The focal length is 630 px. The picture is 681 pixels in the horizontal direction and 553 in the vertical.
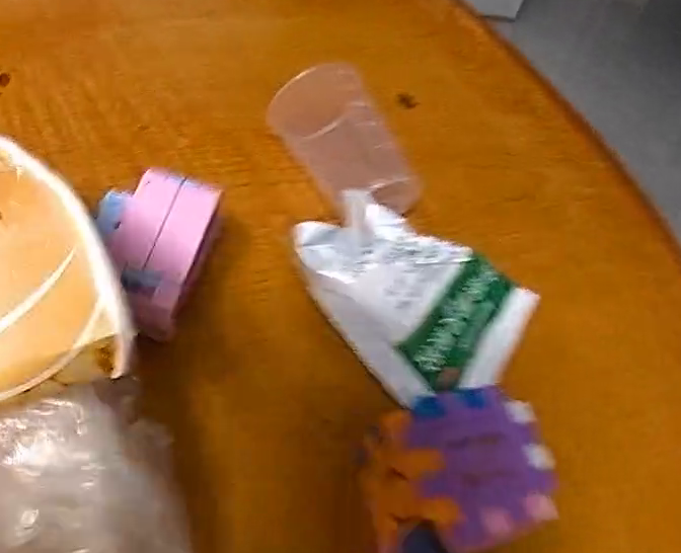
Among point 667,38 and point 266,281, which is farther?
point 667,38

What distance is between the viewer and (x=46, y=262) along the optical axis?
9.6 cm

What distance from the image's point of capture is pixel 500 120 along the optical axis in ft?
1.158

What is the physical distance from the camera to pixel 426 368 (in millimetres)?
195

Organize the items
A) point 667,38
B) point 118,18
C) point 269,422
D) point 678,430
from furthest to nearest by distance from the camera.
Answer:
point 667,38 → point 118,18 → point 678,430 → point 269,422

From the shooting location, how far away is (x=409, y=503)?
16.1 centimetres

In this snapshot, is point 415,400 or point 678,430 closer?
point 415,400

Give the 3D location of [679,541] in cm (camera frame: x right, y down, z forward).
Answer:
(14.0, 9.2, 20.6)

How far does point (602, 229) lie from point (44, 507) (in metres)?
0.299

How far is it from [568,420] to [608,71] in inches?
68.87

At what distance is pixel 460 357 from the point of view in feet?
0.650

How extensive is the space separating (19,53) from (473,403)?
0.877 ft

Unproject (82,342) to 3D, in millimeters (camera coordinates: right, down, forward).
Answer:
(-43, 10, 98)

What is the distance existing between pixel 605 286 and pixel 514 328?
0.101 meters

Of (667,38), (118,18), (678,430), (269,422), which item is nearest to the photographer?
(269,422)

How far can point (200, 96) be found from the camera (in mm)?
284

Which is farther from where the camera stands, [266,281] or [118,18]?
[118,18]

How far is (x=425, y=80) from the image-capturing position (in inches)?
13.88

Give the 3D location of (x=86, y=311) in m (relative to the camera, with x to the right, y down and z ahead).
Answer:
(-0.042, 0.005, 0.098)

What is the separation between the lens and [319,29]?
355mm

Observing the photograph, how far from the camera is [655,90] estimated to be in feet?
5.664

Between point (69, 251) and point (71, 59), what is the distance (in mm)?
230
